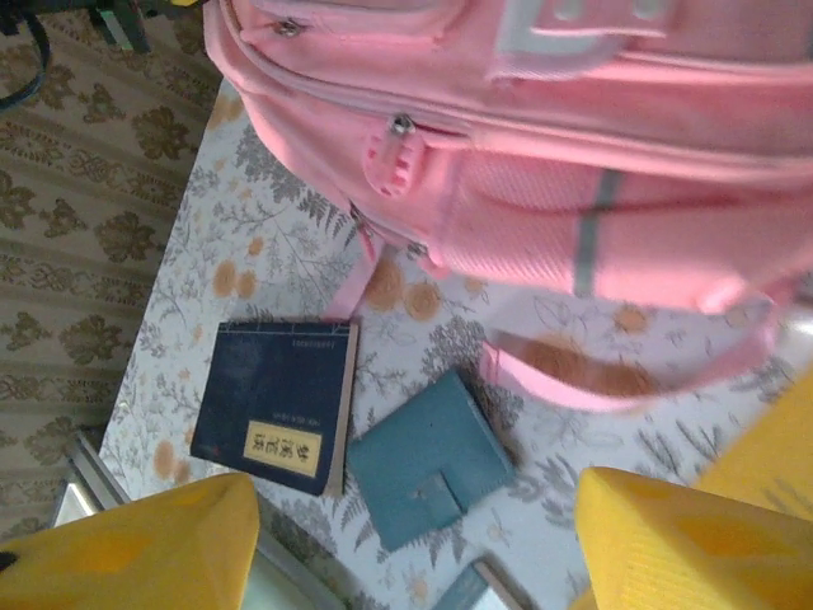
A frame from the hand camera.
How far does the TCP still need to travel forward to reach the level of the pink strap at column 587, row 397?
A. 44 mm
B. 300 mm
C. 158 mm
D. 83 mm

C. 158 mm

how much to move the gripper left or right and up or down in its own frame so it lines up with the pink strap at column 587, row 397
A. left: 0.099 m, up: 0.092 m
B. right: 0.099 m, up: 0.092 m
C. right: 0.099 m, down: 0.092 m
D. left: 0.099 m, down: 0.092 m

C. right: 0.099 m, down: 0.092 m

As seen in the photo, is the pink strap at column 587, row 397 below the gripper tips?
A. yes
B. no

B. no

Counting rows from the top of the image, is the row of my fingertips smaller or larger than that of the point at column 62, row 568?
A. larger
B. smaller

B. smaller

